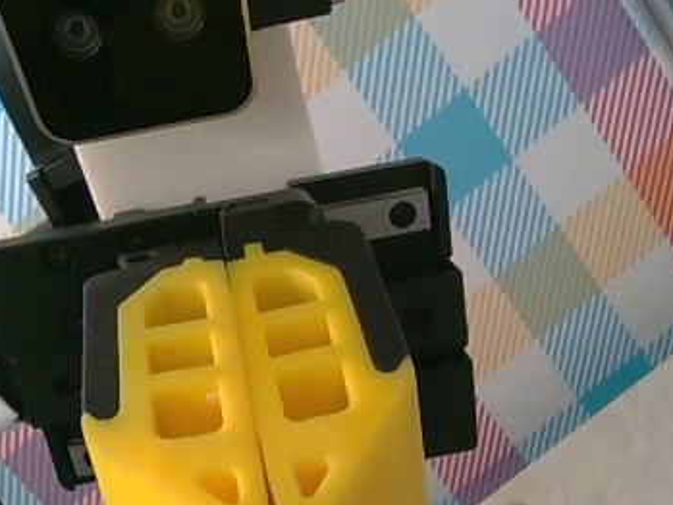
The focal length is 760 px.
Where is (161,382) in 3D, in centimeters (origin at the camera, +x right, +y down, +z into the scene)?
(-2.7, 2.0, 11.3)

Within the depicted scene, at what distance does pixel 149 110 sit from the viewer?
143 mm

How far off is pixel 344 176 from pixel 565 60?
0.70 m

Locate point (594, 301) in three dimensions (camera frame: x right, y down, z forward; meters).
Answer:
(0.277, 0.055, 0.846)

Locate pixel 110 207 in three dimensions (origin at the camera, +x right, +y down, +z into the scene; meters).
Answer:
(-0.050, -0.010, 0.166)

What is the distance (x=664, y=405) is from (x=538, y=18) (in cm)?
39.7

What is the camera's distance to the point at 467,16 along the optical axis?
30.86 inches

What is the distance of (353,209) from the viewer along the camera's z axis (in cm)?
17.1

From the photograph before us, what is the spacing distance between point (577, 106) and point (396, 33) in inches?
7.98

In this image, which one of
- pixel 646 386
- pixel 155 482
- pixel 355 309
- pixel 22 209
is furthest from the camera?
pixel 646 386

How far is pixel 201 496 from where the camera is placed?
9.7 centimetres

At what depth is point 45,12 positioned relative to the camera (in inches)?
5.02

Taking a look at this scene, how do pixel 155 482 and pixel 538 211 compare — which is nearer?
pixel 155 482

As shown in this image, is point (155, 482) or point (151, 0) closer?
point (155, 482)

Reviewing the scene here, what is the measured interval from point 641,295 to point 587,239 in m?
0.09

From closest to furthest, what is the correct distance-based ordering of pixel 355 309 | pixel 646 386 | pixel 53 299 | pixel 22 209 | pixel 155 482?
pixel 155 482 → pixel 355 309 → pixel 53 299 → pixel 22 209 → pixel 646 386

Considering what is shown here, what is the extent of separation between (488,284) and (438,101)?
196 millimetres

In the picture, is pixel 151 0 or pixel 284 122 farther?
pixel 284 122

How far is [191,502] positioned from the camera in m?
0.10

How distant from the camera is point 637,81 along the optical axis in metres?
0.82

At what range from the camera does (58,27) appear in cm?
12.9

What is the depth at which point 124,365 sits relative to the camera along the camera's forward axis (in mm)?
116

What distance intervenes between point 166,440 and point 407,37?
71.7cm
